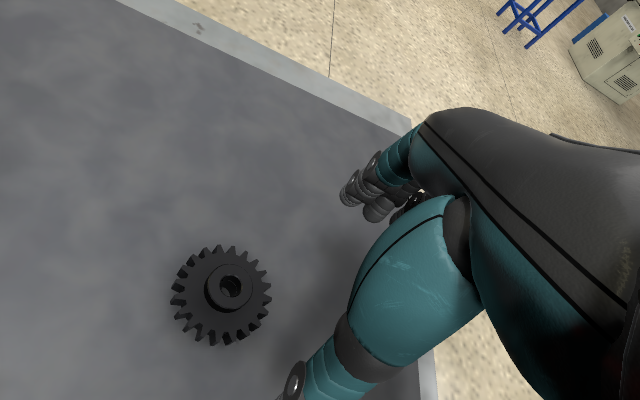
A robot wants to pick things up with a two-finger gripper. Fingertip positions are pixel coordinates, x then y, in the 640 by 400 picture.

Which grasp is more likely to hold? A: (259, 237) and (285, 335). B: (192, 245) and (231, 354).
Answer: B

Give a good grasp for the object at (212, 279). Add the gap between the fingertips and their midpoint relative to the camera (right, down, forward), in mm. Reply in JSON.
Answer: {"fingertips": [[181, 252], [263, 336]], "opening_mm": 90, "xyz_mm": [-75, 72, 296]}

